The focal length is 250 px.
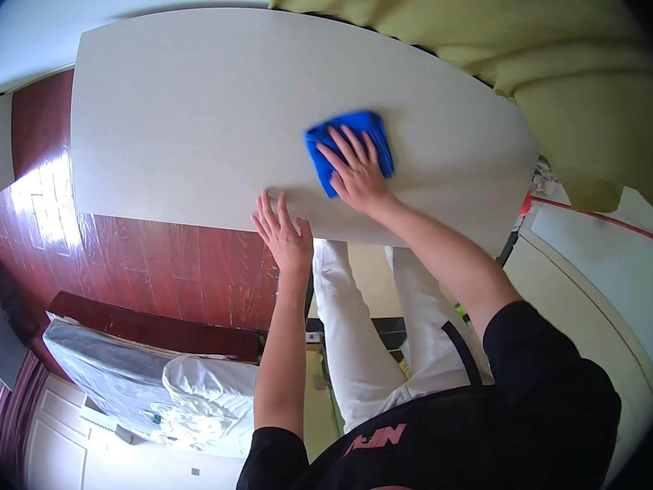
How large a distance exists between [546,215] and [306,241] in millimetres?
1646

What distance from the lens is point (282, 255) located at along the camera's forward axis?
466mm

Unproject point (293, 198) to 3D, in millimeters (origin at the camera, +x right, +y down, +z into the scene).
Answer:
(-66, -92, 498)

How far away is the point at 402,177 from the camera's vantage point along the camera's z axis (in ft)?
1.646

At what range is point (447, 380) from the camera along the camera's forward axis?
0.404 meters

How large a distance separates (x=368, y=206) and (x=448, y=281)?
0.204m

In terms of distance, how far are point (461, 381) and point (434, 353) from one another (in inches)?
3.98

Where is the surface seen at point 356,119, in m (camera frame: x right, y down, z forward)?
(0.055, -0.224, 0.411)

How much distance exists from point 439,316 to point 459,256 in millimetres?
284

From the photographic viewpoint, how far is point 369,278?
1.107 metres

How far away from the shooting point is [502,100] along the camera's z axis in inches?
16.77

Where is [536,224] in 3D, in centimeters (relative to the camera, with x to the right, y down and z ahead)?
(142.1, -11.9, 125.7)

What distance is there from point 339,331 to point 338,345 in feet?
0.117

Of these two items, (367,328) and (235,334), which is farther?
(235,334)

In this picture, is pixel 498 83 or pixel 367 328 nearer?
pixel 498 83

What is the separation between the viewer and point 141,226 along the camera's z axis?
0.927 m

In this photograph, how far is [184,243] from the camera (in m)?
1.021

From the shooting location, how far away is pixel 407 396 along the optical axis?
0.418 m

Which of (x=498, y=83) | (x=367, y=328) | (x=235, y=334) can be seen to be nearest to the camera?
(x=498, y=83)

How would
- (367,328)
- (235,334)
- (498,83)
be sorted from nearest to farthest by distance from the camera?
1. (498,83)
2. (367,328)
3. (235,334)

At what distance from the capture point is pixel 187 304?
1200 mm

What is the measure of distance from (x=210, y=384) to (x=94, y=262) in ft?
3.070
